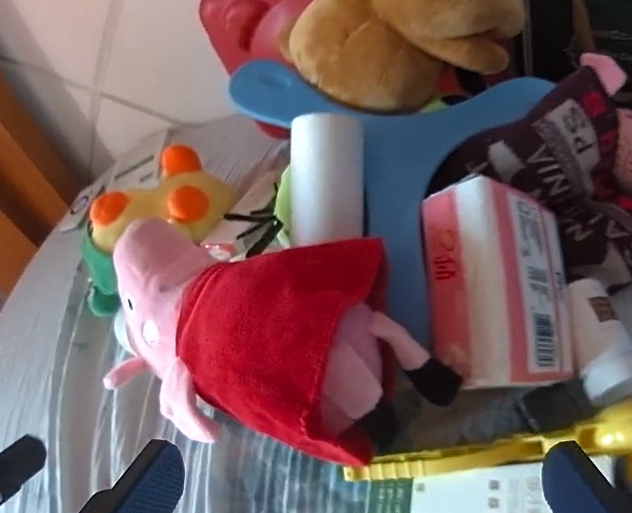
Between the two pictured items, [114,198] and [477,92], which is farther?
[114,198]

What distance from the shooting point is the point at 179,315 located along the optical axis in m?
0.206

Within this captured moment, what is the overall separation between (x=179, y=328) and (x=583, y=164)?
0.887ft

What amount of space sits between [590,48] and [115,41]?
608 mm

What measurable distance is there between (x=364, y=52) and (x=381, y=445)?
25.2 cm

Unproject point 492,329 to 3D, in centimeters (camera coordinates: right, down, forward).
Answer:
(8.6, 3.5, 19.9)

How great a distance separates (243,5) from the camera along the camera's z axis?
0.353 metres

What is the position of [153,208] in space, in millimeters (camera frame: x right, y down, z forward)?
(-153, -48, 390)

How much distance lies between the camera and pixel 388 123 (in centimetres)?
27.5

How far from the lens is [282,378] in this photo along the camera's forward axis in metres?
0.173

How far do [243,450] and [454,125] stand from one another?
0.854ft

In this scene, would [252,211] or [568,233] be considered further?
[252,211]

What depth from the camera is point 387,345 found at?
207mm

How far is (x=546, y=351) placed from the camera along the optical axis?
207mm

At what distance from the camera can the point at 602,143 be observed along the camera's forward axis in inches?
9.55

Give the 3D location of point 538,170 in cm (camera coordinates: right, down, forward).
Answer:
(14.4, -6.1, 25.9)

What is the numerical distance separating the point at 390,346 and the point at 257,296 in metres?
0.069

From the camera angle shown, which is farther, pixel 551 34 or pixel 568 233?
pixel 551 34

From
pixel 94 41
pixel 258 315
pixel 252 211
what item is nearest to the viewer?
pixel 258 315

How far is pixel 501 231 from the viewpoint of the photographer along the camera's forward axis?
0.214 meters

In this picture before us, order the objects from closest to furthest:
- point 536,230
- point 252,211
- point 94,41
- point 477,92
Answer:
1. point 536,230
2. point 477,92
3. point 252,211
4. point 94,41

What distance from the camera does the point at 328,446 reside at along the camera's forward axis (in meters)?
0.169

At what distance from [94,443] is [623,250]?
452mm
